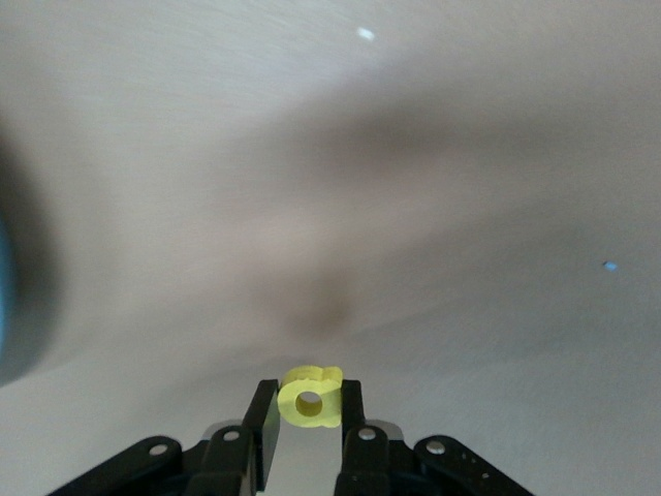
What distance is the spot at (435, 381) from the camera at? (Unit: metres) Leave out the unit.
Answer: 0.18
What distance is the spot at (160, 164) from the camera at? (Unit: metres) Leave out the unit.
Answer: 0.15
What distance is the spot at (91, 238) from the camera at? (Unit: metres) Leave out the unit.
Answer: 0.16
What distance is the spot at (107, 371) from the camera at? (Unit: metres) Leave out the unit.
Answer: 0.19
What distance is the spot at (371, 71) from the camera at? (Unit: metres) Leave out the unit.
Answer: 0.13
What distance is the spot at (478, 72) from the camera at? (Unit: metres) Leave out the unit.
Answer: 0.13
